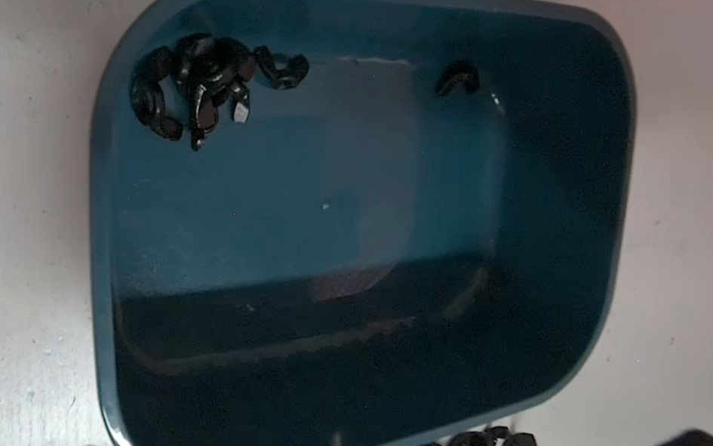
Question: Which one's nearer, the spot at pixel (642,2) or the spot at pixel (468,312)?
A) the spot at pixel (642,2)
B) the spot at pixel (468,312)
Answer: B) the spot at pixel (468,312)

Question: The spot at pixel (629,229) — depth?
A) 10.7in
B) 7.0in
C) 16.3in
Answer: C) 16.3in

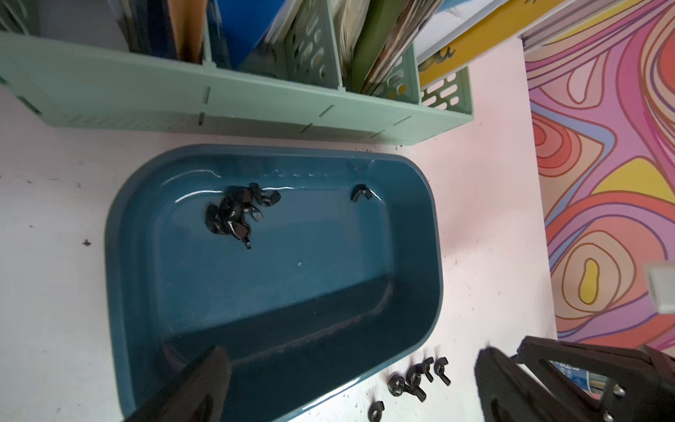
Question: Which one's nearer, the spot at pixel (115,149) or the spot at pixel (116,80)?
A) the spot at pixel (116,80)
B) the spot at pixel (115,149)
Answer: A) the spot at pixel (116,80)

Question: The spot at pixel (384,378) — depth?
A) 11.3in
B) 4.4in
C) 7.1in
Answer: A) 11.3in

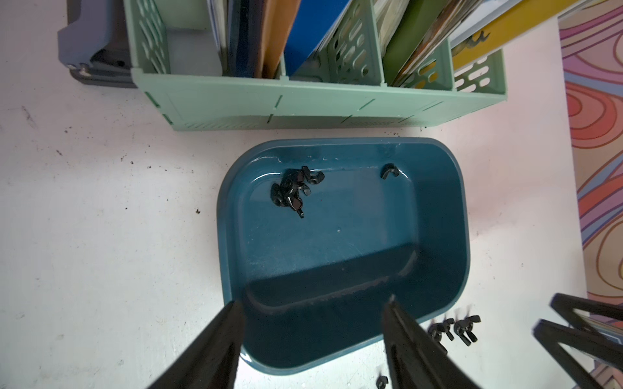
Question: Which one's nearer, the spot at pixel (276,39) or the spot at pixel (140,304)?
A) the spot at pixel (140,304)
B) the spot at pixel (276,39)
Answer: B) the spot at pixel (276,39)

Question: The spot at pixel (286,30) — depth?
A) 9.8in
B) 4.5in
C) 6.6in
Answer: B) 4.5in

